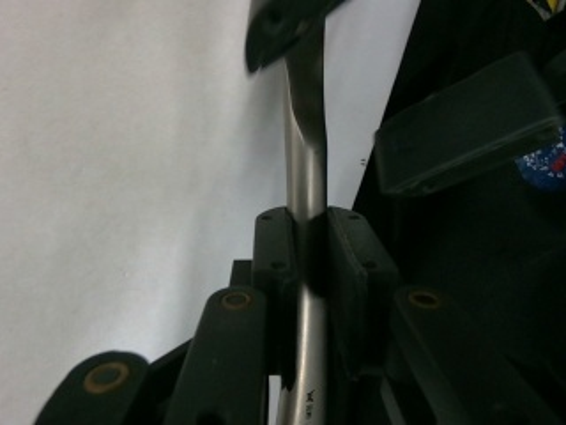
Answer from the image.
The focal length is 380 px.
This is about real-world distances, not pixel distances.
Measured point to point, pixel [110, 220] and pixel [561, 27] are 0.259 metres apart.
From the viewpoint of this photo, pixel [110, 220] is 0.132 metres away.
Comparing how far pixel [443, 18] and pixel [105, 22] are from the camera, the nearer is pixel [105, 22].
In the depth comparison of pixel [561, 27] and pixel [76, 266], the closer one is pixel [76, 266].
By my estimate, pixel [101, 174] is 0.130 metres from the camera.
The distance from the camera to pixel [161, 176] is 0.136 metres.
